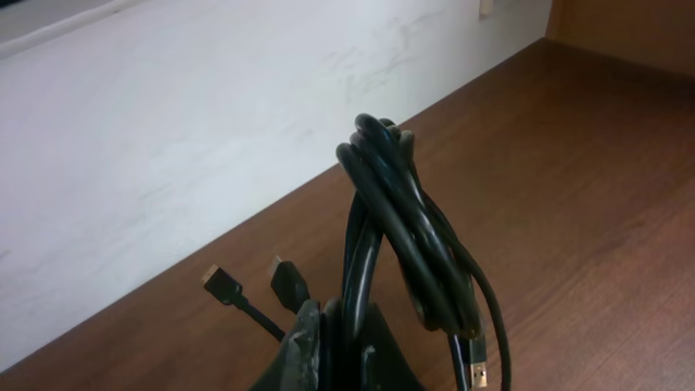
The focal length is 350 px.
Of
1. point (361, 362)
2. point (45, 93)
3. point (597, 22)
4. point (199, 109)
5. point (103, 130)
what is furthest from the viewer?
point (597, 22)

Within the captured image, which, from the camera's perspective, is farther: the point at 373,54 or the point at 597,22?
the point at 597,22

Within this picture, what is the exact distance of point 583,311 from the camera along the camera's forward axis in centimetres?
42.4

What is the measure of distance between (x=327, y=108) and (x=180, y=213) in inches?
11.58

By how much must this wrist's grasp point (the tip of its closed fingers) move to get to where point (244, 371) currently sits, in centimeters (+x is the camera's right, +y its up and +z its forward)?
(-13.4, -19.6, 36.1)

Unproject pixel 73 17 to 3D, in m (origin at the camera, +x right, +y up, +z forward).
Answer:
(-0.287, 0.186, 0.364)

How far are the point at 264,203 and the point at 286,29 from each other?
29.5 centimetres

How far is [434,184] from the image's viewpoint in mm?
606

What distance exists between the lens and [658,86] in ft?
2.158

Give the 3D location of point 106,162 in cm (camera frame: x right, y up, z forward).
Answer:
(-31.4, 4.4, 45.5)

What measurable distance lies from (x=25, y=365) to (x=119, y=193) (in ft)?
1.022

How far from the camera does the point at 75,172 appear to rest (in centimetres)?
43.9

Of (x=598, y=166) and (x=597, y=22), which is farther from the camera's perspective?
(x=597, y=22)

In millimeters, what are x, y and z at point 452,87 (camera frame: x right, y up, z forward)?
(224, 233, 756)

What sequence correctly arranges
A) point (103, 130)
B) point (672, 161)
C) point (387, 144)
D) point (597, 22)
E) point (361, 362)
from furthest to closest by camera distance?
point (597, 22) → point (672, 161) → point (103, 130) → point (387, 144) → point (361, 362)

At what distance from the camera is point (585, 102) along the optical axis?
26.20 inches

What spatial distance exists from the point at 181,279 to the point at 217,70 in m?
0.339

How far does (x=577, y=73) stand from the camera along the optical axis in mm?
731

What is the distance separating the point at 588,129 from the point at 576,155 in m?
0.075

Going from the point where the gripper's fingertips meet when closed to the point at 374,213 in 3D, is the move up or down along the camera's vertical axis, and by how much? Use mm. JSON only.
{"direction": "up", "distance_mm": 29}

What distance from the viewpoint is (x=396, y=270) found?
0.510 meters

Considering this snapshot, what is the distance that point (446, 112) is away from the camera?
2.387 ft

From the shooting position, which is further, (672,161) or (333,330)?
(672,161)

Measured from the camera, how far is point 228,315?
1.692ft

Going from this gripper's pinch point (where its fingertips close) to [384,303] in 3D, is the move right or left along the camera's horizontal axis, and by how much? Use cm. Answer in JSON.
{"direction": "right", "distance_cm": 5.1}

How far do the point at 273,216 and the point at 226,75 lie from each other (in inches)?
9.95

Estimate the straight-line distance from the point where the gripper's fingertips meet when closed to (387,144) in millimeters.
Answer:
49
